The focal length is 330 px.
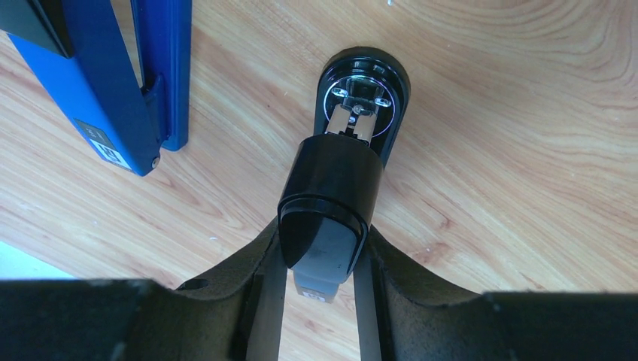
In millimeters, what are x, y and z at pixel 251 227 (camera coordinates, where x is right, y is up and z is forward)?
(-52, -31, 229)

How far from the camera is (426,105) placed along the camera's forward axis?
0.13m

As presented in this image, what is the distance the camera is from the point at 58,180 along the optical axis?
254 mm

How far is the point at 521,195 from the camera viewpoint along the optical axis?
150 mm

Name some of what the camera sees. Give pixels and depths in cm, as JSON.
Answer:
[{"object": "black plastic stapler", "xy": [332, 177], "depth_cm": 10.5}]

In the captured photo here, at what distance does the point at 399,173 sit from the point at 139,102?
0.12m

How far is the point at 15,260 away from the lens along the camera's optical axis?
414mm

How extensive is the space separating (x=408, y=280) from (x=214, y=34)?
0.398 ft

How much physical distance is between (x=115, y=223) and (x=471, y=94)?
296 millimetres

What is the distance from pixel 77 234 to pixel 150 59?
0.27m

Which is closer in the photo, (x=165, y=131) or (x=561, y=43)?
(x=561, y=43)

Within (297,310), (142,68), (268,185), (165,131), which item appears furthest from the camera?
(297,310)

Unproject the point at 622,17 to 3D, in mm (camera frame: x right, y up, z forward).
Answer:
(88, 49, 96)

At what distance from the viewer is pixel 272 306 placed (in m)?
0.09

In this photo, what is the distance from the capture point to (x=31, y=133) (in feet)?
0.72

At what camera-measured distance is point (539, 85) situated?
0.12 m

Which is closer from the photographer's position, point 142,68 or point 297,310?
point 142,68

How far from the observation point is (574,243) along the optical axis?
0.530 feet
